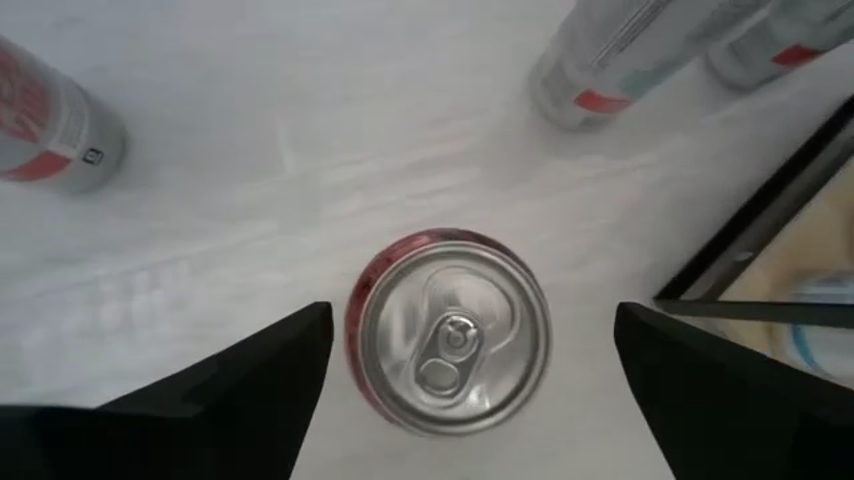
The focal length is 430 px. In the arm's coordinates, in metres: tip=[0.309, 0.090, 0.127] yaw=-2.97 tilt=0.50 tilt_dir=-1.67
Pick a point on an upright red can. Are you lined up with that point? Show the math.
Upright red can: pixel (451, 332)
Where the gripper would land: (465, 318)
Offset right in the picture ≈ -0.004 m
Offset up in the picture ≈ -0.003 m
Picture right, in the arm's axes = (cos(yaw), sin(yaw)) = (cos(-2.97), sin(-2.97)) = (-0.985, -0.171)
Picture up, in the arm's axes = (-sin(yaw), cos(yaw)) = (0.171, -0.985)
Move = offset right · picture right + offset up · picture up = -0.004 · (-0.985, -0.171) + (-0.003) · (0.171, -0.985) = (0.003, 0.004) m
Target = tip + move = (0.309, 0.090) + (0.003, 0.004) = (0.312, 0.094) m
Distance to move = √(0.003² + 0.004²) = 0.005 m
Lined up (within 0.02 m)? 0.005 < 0.02, so yes
